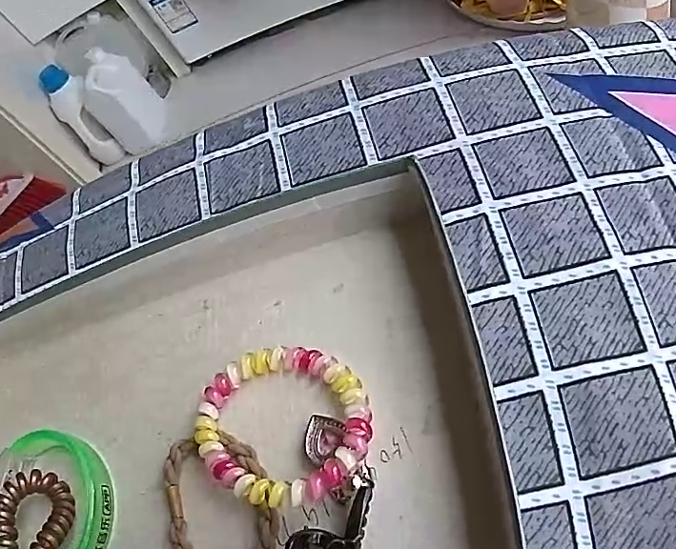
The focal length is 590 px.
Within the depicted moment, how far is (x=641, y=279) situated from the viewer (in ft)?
0.67

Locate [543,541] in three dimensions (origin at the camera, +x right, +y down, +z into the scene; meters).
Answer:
(0.070, 0.083, 0.170)

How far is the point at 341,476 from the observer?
0.18 m

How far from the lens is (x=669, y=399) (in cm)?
17.9

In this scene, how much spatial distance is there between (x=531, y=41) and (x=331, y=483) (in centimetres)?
24.3

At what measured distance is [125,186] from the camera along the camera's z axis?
319 mm

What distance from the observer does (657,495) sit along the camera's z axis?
0.538 feet

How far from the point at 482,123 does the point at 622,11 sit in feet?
2.49

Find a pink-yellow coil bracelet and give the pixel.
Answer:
(284,426)

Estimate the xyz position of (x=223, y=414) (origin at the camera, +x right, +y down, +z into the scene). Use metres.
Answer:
(-0.045, 0.055, 0.225)

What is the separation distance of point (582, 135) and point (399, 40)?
3.409 ft

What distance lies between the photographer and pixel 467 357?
205 millimetres

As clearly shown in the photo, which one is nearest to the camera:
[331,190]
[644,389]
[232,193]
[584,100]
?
[644,389]

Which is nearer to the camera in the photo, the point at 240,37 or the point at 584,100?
the point at 584,100

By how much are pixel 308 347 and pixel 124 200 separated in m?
0.15

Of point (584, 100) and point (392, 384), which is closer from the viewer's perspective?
point (392, 384)

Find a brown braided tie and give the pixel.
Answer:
(215, 526)

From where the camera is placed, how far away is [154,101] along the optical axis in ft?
4.16

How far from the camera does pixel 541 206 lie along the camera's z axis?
23.4 centimetres
